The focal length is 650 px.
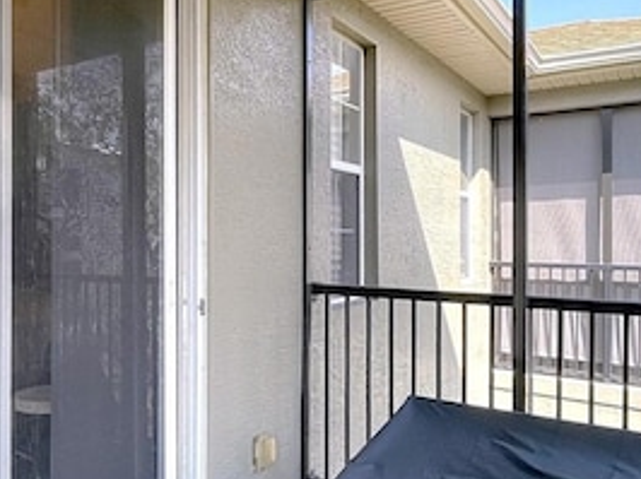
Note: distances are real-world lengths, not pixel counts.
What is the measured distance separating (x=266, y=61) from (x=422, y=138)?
265 cm

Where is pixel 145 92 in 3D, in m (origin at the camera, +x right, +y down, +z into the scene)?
(-0.67, -0.56, 2.37)

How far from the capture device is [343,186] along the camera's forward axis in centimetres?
434

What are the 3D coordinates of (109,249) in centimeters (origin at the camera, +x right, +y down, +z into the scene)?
(-75, 3, 220)

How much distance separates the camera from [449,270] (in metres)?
6.06

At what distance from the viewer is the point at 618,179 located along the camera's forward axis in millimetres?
6286

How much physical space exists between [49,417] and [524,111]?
2185 millimetres

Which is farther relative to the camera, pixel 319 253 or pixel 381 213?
pixel 381 213

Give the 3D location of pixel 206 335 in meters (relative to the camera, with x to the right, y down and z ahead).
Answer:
(-0.48, 0.39, 2.59)

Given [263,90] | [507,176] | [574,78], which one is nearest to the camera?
[263,90]

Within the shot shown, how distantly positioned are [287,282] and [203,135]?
93 centimetres

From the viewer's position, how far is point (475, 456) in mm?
1801

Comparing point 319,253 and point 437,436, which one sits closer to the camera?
point 437,436

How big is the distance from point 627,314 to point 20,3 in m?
2.45

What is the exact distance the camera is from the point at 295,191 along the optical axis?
325 cm

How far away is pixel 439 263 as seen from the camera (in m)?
5.84

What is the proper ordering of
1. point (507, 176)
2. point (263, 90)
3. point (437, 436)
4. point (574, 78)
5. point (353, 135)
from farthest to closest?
point (507, 176), point (574, 78), point (353, 135), point (263, 90), point (437, 436)

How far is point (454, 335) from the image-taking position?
6182mm

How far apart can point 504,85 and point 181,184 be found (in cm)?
478

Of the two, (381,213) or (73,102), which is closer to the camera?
(73,102)

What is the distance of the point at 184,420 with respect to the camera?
2536 mm

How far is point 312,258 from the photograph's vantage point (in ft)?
11.1

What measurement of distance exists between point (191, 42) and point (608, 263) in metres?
4.95
